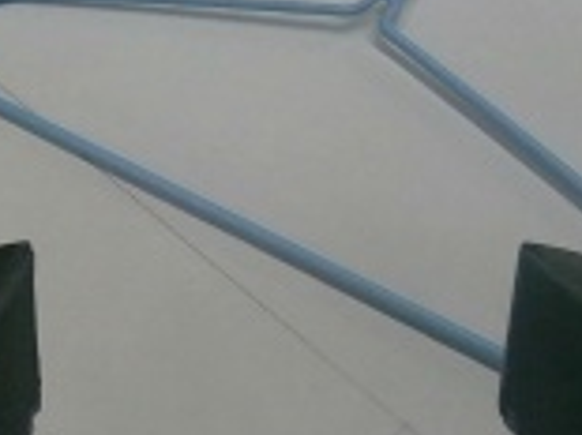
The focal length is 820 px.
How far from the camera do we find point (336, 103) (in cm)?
26.9

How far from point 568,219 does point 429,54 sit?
0.080 metres

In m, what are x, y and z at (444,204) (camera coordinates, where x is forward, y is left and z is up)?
(0.241, -0.043, 0.003)

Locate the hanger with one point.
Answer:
[381,5]

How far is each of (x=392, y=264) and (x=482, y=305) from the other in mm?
26

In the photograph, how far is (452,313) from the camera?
0.706 feet

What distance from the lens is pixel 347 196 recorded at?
241mm

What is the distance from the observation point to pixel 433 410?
0.644 feet

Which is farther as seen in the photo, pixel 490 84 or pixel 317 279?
pixel 490 84

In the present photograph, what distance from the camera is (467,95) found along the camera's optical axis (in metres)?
0.270

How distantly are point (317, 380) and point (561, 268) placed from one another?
4.38 inches

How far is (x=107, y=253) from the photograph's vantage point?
0.732ft

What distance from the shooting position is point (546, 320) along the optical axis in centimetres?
9.6

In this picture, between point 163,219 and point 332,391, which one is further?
point 163,219

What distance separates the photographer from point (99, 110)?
0.262m

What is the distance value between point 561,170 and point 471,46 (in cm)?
6.3

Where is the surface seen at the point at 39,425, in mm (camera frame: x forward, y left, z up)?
(188, 60, -50)

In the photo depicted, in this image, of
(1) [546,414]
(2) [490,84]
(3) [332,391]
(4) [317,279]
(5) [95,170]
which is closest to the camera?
(1) [546,414]
